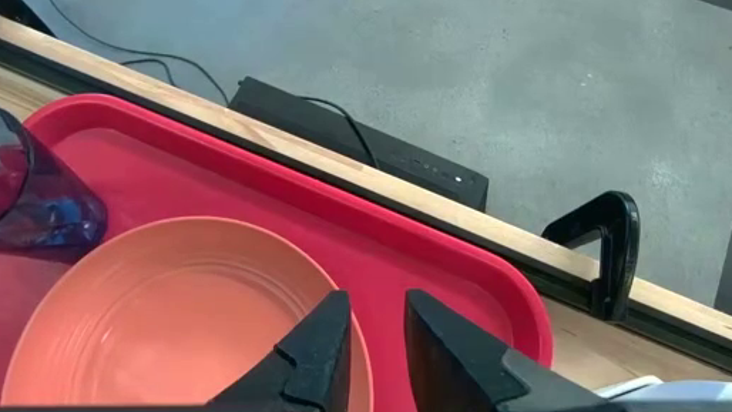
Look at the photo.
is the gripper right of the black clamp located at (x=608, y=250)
no
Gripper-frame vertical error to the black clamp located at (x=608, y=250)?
down by 7.7 cm
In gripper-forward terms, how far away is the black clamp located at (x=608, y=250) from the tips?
21.4 cm
